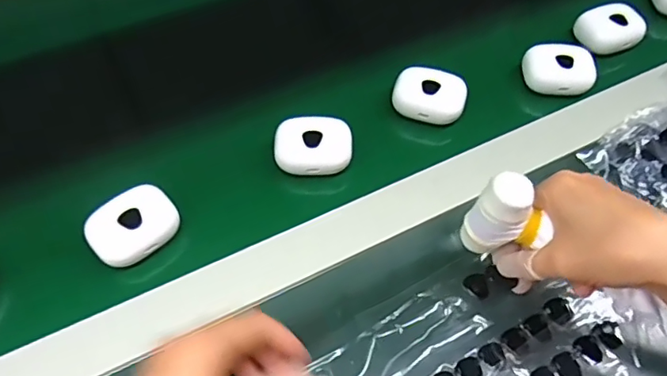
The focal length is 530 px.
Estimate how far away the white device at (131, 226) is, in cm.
36.6
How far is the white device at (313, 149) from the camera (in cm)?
41.0
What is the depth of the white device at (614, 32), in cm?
48.8
